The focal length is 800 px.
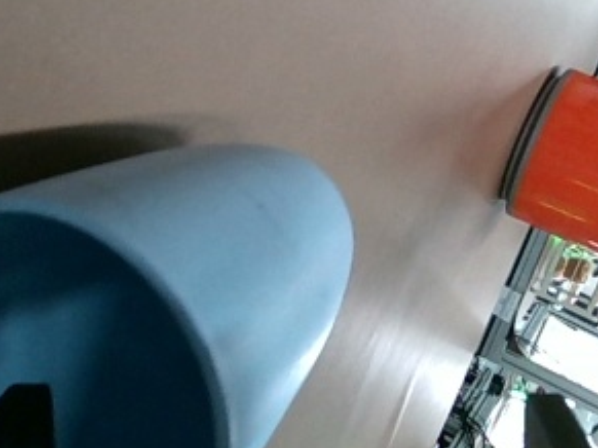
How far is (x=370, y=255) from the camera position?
1.610 feet

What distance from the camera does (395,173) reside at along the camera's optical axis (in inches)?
18.10

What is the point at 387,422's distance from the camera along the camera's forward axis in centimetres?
84.5

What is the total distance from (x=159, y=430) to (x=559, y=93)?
0.714m

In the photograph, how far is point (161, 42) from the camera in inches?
8.08

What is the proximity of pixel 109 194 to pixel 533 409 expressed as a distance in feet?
0.287

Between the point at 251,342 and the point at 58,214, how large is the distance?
43mm

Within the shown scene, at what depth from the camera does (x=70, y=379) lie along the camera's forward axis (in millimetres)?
200

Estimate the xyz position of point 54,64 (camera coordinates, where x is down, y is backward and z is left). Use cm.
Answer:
(-3.5, -17.5, 5.4)

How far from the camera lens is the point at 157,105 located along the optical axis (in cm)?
21.7

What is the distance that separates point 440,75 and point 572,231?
0.435 meters

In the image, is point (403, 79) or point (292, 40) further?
point (403, 79)

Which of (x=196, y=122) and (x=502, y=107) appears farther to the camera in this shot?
(x=502, y=107)

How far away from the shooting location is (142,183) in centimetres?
16.5

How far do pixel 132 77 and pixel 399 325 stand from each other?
1.667 ft

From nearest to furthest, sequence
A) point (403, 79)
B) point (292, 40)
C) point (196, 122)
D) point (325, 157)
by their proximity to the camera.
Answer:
point (196, 122) < point (292, 40) < point (325, 157) < point (403, 79)

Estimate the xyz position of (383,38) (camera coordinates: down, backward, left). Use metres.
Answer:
(-0.083, -0.346, -0.037)

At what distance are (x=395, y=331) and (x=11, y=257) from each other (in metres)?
0.513

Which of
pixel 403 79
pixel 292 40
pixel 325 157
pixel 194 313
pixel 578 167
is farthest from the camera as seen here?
pixel 578 167

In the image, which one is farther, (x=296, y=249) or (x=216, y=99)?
(x=216, y=99)

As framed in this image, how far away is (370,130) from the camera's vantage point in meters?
0.388

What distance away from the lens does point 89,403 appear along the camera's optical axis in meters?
0.198

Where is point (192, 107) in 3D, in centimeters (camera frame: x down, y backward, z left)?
(-3.4, -23.4, 3.1)
